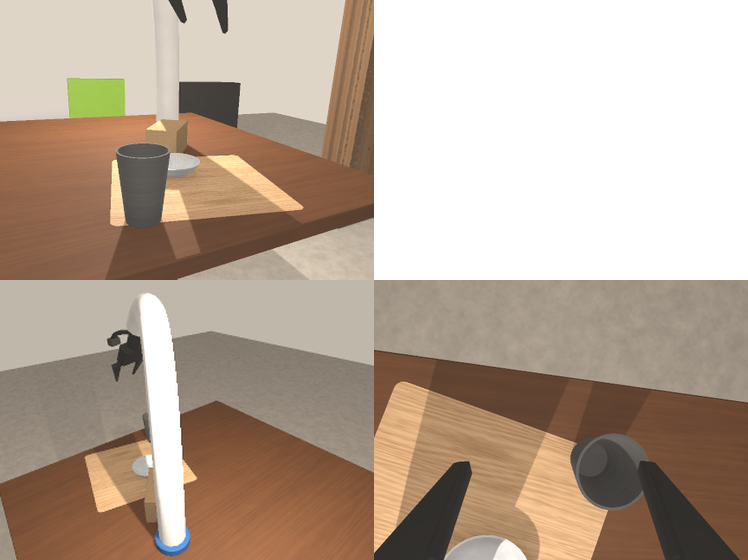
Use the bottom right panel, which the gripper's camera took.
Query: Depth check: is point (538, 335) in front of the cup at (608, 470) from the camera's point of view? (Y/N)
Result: N
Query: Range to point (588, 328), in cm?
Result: Around 119.0 centimetres
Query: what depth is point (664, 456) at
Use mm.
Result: Around 415 millimetres
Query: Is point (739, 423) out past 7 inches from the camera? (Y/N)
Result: Y
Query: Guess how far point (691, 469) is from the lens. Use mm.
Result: Around 419 millimetres
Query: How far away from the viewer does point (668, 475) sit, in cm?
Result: Around 41.5 centimetres
